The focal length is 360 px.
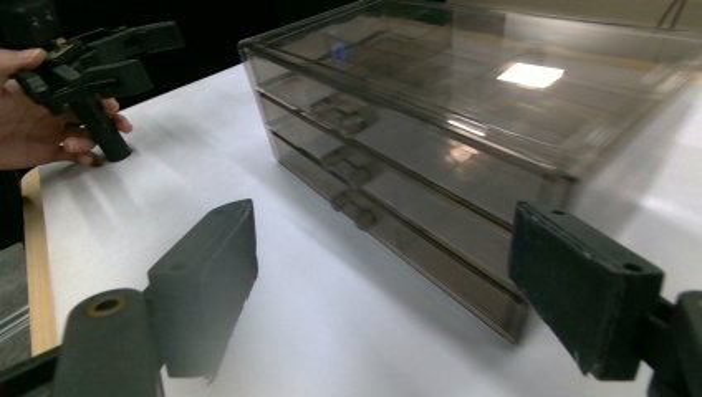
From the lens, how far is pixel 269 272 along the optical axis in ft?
0.759

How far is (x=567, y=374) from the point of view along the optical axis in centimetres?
16.1

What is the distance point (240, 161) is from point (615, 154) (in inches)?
11.26

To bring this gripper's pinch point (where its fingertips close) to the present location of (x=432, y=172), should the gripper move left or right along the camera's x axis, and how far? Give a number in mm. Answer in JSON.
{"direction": "right", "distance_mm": 27}

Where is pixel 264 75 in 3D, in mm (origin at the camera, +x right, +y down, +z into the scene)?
(-58, -84, 243)

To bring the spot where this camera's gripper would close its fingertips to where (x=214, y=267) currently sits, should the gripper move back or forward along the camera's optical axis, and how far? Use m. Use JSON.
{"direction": "back", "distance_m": 0.041}

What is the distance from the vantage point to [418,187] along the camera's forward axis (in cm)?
17.1

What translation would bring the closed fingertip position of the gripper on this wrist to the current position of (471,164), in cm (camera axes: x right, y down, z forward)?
(3.7, -2.2, 2.5)

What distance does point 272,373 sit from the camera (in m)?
0.182

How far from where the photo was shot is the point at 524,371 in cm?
16.4

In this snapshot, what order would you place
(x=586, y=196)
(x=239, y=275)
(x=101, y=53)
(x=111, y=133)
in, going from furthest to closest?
(x=111, y=133) > (x=101, y=53) > (x=586, y=196) > (x=239, y=275)

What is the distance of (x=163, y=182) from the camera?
1.077 ft

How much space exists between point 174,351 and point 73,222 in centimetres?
31.1

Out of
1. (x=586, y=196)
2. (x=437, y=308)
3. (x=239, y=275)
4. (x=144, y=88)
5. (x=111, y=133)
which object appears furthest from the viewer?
(x=111, y=133)

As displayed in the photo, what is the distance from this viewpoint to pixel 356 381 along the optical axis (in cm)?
17.3

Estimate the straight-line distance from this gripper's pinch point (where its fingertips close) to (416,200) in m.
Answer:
0.070

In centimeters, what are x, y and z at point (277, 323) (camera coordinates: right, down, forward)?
(-4.1, 7.0, 20.3)

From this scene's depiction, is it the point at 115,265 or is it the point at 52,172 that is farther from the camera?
the point at 52,172

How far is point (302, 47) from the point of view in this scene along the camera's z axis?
26.9 centimetres

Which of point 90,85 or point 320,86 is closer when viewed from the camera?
point 320,86

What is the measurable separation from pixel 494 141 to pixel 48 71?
346mm

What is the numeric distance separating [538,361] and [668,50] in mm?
176

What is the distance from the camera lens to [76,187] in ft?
1.133

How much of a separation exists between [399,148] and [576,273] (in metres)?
0.103

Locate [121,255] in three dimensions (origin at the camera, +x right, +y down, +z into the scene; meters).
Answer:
(-0.169, 0.042, 0.265)

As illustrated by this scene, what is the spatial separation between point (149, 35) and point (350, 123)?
0.915 feet

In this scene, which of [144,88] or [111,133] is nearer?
[144,88]
